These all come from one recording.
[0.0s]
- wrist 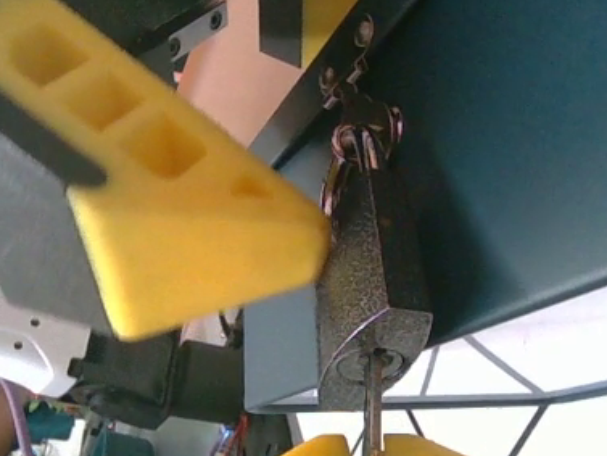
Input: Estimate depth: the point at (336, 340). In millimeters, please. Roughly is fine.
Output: about 95 millimeters
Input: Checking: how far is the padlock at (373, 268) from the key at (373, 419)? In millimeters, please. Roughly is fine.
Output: about 22 millimeters
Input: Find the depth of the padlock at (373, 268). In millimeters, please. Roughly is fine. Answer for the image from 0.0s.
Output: about 94 millimeters
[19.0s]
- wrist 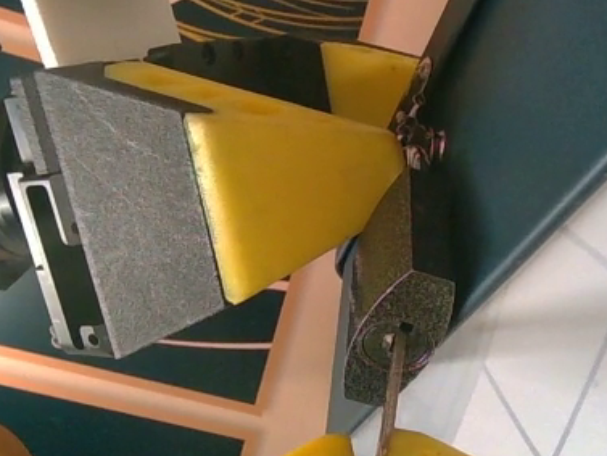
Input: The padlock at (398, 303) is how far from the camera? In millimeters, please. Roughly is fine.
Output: about 101 millimeters
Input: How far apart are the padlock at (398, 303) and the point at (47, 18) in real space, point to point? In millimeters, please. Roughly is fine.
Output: about 129 millimeters
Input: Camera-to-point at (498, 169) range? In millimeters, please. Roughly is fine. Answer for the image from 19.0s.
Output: about 98 millimeters
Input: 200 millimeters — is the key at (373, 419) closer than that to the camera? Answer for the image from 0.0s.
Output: yep
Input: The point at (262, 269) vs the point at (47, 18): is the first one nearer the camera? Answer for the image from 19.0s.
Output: yep
